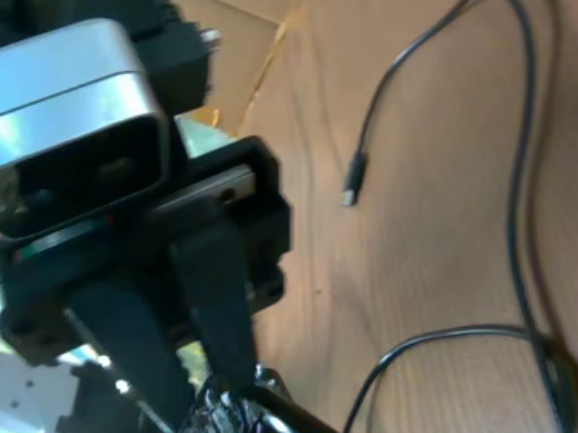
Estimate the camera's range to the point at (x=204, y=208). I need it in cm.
About 15.3 centimetres
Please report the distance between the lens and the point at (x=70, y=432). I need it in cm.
About 36.8 centimetres
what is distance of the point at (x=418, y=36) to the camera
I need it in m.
About 0.379 metres
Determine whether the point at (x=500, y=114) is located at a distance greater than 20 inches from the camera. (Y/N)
N
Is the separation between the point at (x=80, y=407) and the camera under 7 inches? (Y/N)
N
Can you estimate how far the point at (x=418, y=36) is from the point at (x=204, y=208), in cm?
About 28.6 centimetres
